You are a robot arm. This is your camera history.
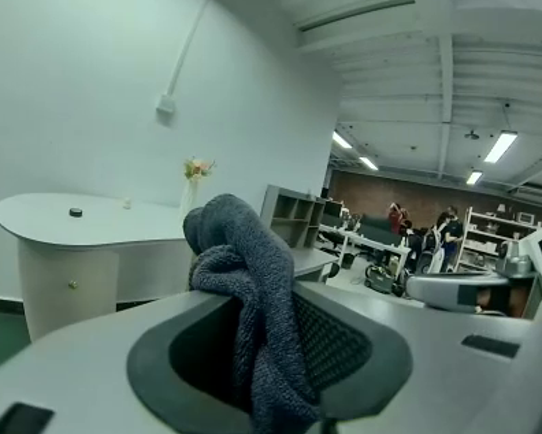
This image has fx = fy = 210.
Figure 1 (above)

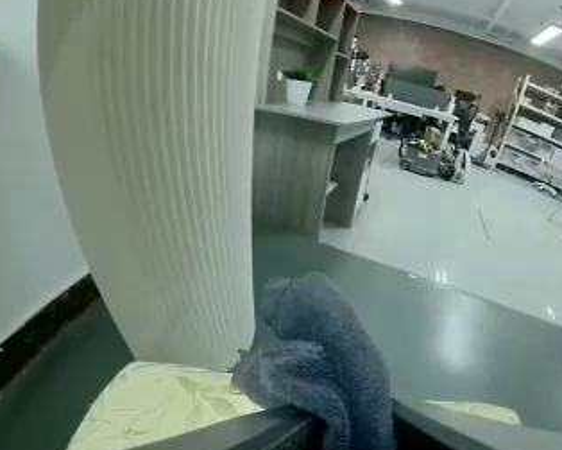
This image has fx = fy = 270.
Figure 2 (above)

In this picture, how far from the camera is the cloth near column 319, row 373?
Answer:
90 mm
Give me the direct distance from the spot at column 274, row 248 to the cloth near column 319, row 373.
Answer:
908 mm
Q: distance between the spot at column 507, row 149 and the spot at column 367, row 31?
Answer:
3577 mm
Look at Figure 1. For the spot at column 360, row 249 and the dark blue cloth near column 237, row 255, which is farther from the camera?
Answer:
The spot at column 360, row 249
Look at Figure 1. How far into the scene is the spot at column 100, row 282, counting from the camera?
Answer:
601 mm
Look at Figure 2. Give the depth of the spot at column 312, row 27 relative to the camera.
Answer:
1077 mm
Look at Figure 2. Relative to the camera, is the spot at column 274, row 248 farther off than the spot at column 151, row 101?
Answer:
Yep
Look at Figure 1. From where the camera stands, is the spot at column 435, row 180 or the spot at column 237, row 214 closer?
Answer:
The spot at column 237, row 214
